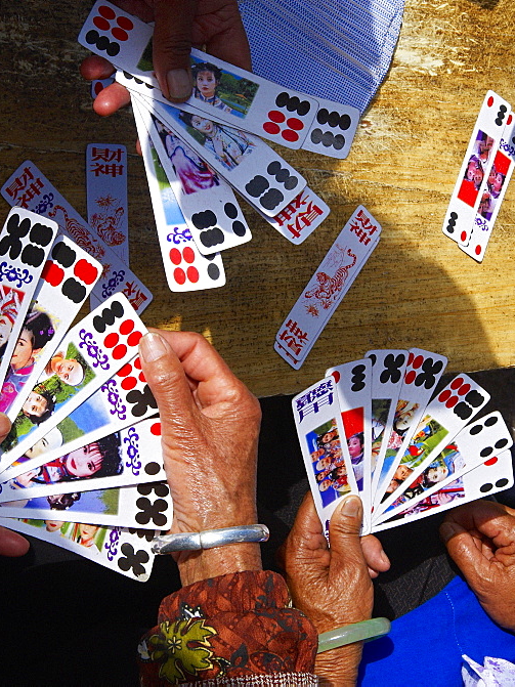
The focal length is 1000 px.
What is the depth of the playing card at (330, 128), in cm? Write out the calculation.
Opposite edges: (340, 103), (323, 154)
Actual size ~ 3.3 cm
Apparent size = sqrt((340 - 323)**2 + (154 - 103)**2) = 54 px
Depth = focal length * actual size / apparent size = 1000 * 3.3 / 54 = 61.1 cm
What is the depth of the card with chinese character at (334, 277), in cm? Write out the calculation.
Opposite edges: (372, 215), (283, 359)
Actual size ~ 10.2 cm
Apparent size = sqrt((372 - 283)**2 + (359 - 215)**2) = 169 px
Depth = focal length * actual size / apparent size = 1000 * 10.2 / 169 = 60.4 cm
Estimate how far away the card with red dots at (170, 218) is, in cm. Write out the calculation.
Opposite edges: (139, 108), (174, 292)
Actual size ~ 10.7 cm
Apparent size = sqrt((174 - 139)**2 + (292 - 108)**2) = 187 px
Depth = focal length * actual size / apparent size = 1000 * 10.7 / 187 = 57.2 cm
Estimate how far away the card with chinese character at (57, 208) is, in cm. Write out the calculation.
Opposite edges: (13, 173), (139, 313)
Actual size ~ 10.6 cm
Apparent size = sqrt((139 - 13)**2 + (313 - 173)**2) = 188 px
Depth = focal length * actual size / apparent size = 1000 * 10.6 / 188 = 56.4 cm
